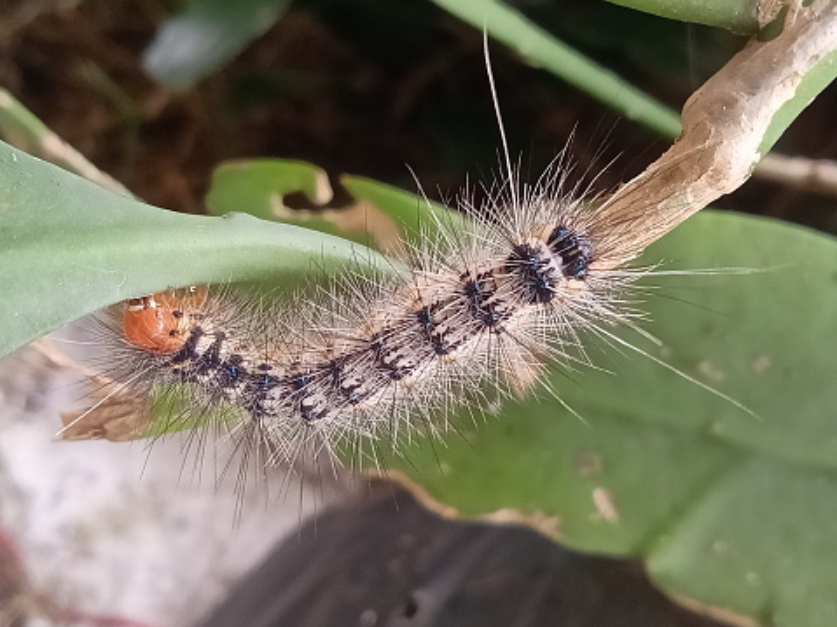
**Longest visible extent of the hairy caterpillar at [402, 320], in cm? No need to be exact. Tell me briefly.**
The longest measurement of the hairy caterpillar at [402, 320] is around 4 cm.

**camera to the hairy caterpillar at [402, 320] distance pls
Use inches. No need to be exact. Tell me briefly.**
From where the picture was taken, the hairy caterpillar at [402, 320] is about 3 in away.

